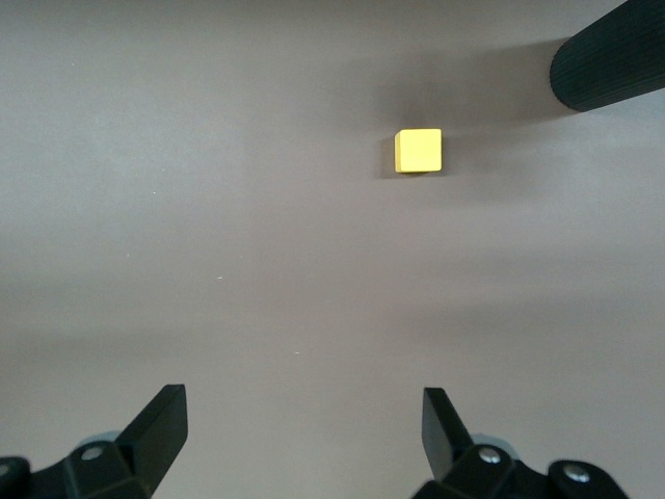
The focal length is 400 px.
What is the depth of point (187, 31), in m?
0.512
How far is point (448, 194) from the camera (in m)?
0.543
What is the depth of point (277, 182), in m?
0.541
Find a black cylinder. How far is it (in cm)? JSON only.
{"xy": [614, 56], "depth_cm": 39.3}
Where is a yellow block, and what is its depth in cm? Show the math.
Location: (418, 149)
Opposite edges: (416, 128), (418, 173)
Apparent span = sqrt((418 - 416)^2 + (173 - 128)^2) = 45 px
True span ≈ 5.3 cm
Distance = focal length * true span / apparent span = 400 * 5.3 / 45 = 47.1 cm
